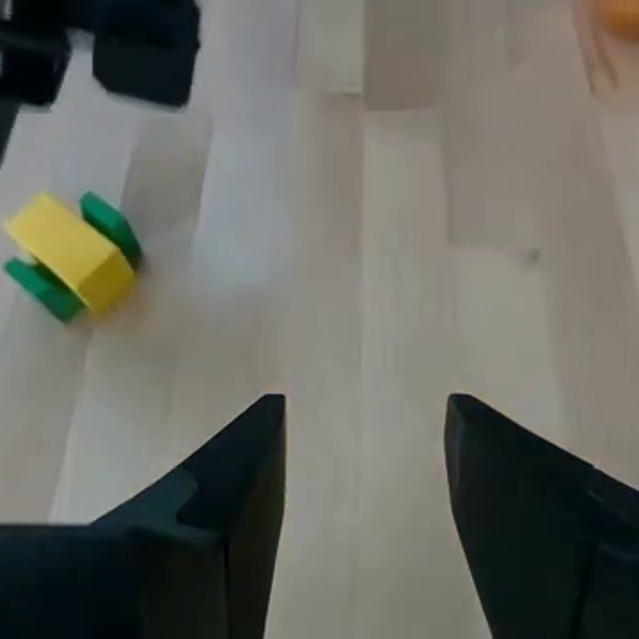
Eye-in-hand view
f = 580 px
1. Quick check: width of the long yellow block at column 68, row 247?
28 millimeters
2. need distance the long yellow block at column 68, row 247 to the green block at column 103, row 215
25 millimeters
3. Looking at this photo, what's the depth of the green block at column 103, row 215?
296 millimeters
4. Can you tell how far the long yellow block at column 68, row 247 is from the camera?
287 millimeters
5. Roughly how long would you say the long yellow block at column 68, row 247 is?
68 millimeters
